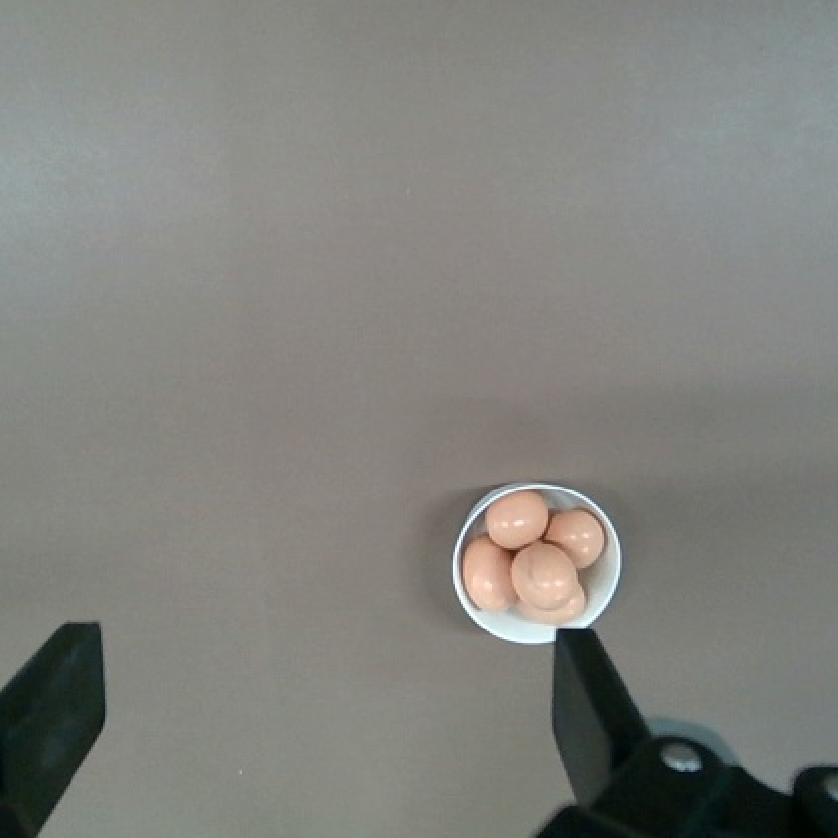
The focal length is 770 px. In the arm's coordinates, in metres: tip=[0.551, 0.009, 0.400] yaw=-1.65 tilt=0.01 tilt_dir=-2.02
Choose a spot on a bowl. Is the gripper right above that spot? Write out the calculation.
Bowl: at (600, 578)
Spot straight below the gripper: (358, 380)
Offset right in the picture ≈ 0.170 m
Offset up in the picture ≈ -0.139 m
Picture right, in the arm's axes = (cos(yaw), sin(yaw)) = (cos(-1.65), sin(-1.65)) = (-0.079, -0.997)
Picture up, in the arm's axes = (-sin(yaw), cos(yaw)) = (0.997, -0.079)
Move = offset right × picture right + offset up × picture up = 0.170 × (-0.079, -0.997) + (-0.139) × (0.997, -0.079) = (-0.152, -0.159) m
New position = tip + move = (0.551, 0.009) + (-0.152, -0.159) = (0.399, -0.150) m
Distance to move = √((-0.152)² + (-0.159)²) = 0.220 m
Lined up (within 0.02 m)? 0.220 ≥ 0.02, so no
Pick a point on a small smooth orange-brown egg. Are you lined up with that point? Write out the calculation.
Small smooth orange-brown egg: at (485, 564)
Spot straight below the gripper: (358, 380)
Offset right in the picture ≈ 0.086 m
Offset up in the picture ≈ -0.125 m
Picture right, in the arm's axes = (cos(yaw), sin(yaw)) = (cos(-1.65), sin(-1.65)) = (-0.079, -0.997)
Picture up, in the arm's axes = (-sin(yaw), cos(yaw)) = (0.997, -0.079)
Move = offset right × picture right + offset up × picture up = 0.086 × (-0.079, -0.997) + (-0.125) × (0.997, -0.079) = (-0.131, -0.076) m
New position = tip + move = (0.551, 0.009) + (-0.131, -0.076) = (0.420, -0.067) m
Distance to move = √((-0.131)² + (-0.076)²) = 0.151 m
Lined up (within 0.02 m)? 0.151 ≥ 0.02, so no
